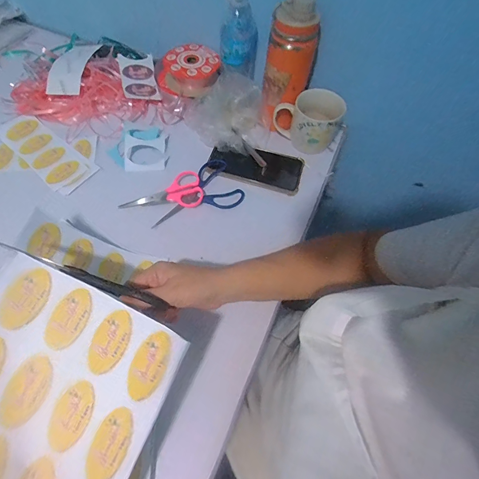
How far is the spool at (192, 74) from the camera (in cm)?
64.4
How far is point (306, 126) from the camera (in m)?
0.542
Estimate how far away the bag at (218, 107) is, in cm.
58.1
